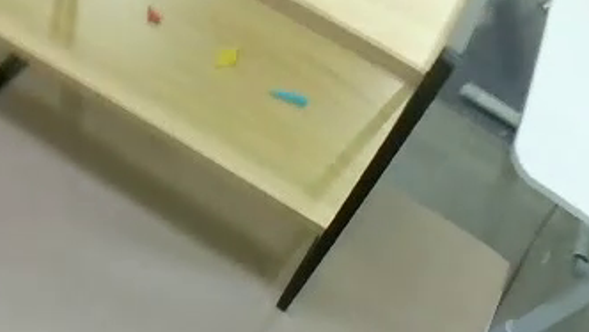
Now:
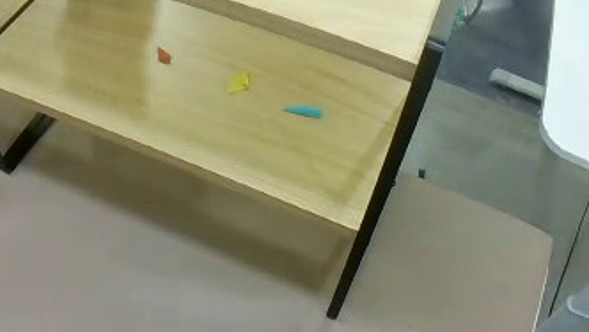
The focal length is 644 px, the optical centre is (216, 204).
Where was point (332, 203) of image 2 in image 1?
[305, 196]
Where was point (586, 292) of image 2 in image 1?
[526, 319]
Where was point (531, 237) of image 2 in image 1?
[491, 259]
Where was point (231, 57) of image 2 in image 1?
[222, 30]
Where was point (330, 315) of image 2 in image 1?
[280, 306]
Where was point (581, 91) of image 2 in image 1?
[560, 123]
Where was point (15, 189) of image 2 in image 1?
out of view
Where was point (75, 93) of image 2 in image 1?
[58, 40]
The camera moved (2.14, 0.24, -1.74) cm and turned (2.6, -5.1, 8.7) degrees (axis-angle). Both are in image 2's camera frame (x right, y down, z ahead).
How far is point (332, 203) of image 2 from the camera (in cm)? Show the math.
Same point in image 1: (305, 196)
Lens distortion: small
With the camera's turn undone = (305, 196) rotated by (-2.6, 5.1, -8.7) degrees = (364, 207)
Disparity in x = 364 - 332 = 32 px
Pixels from centre = 364 - 216 = 148 px
Depth = (focal length * move right - pixels from centre * move ahead) / disparity = (644 * 2.14 - 148 * (-1.74)) / 32 = (1378.16 - (-257.52)) / 32 = 1635.68 / 32 = 51.1 cm
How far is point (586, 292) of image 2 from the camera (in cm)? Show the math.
Same point in image 1: (526, 319)
Lens distortion: too large to triangulate
Depth: about 95.9 cm
